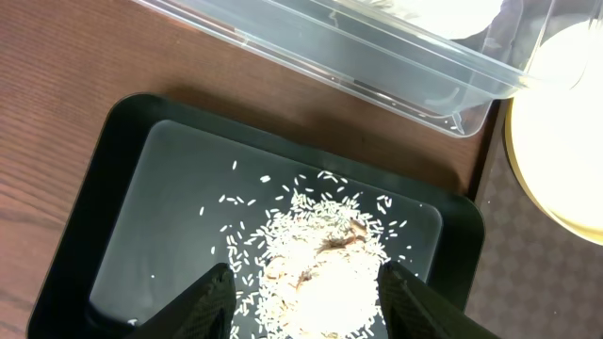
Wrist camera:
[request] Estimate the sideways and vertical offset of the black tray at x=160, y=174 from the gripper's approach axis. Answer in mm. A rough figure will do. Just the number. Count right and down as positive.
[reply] (-112, 36)
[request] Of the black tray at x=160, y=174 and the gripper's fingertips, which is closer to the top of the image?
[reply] the black tray at x=160, y=174
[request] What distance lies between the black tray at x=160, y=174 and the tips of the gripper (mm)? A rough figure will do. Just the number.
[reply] 184
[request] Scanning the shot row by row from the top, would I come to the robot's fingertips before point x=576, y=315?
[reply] yes
